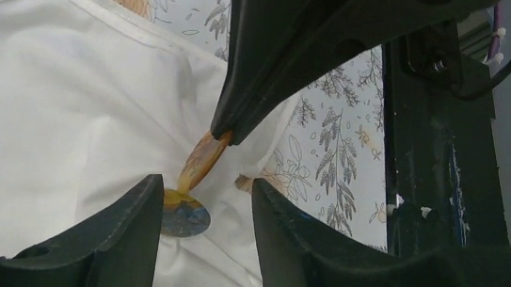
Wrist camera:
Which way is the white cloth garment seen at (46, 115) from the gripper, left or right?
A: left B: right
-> A
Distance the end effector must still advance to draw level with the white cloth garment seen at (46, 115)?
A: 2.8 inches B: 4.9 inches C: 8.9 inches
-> A
